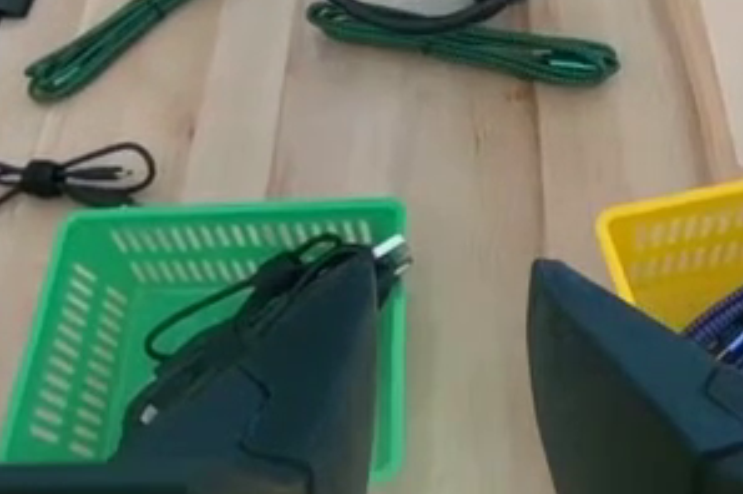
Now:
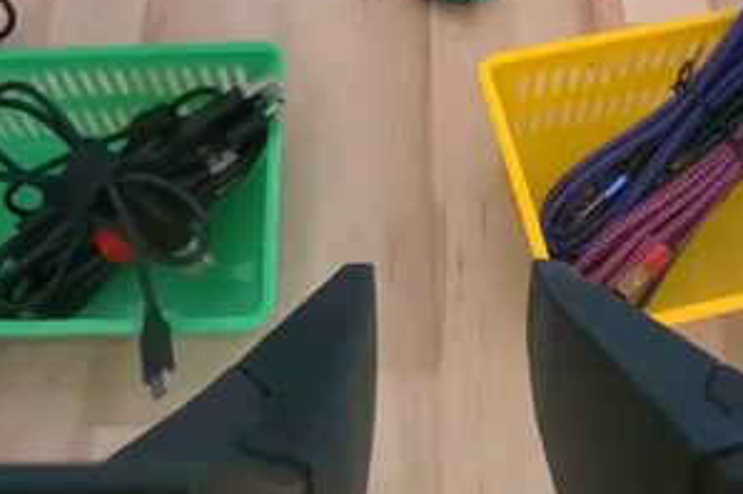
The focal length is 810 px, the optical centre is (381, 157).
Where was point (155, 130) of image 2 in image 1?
[280, 277]
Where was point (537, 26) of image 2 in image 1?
[648, 171]
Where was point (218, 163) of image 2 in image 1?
hidden
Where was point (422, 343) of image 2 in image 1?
out of view
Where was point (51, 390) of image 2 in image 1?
out of view
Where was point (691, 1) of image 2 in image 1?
out of view
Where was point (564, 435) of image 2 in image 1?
on the gripper
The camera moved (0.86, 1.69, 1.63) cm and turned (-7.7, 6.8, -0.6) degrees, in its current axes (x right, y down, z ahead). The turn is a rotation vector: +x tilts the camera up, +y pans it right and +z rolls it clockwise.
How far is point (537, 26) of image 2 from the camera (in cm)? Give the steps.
In image 1: (648, 171)
Lens distortion: small
Corrected for the turn = (648, 171) rotated by (7.7, -6.8, 0.6) degrees = (547, 65)
Shift in y = 65 - 26 = 39 px
Pixels from centre = 65 - 157 = -92 px
Depth = (focal length * move down - pixels from centre * move ahead) / shift = (810 * 1.69 - (-92) * 1.63) / 39 = (1368.9 - (-149.96)) / 39 = 1518.86 / 39 = 38.9 cm
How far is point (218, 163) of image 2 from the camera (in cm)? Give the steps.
In image 1: hidden, so can't triangulate
Depth ≈ 30.8 cm
